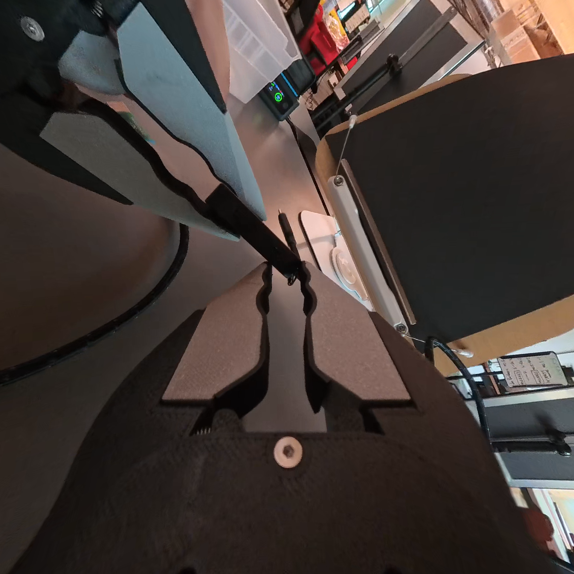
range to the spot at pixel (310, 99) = 309.9 centimetres
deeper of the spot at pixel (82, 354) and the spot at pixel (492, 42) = the spot at pixel (492, 42)
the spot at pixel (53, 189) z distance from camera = 14.4 centimetres
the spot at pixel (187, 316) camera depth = 18.1 centimetres
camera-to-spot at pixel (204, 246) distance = 21.7 centimetres
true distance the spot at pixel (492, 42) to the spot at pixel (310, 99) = 362.3 centimetres
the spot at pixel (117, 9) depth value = 8.4 centimetres
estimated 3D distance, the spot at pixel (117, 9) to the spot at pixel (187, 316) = 15.4 centimetres
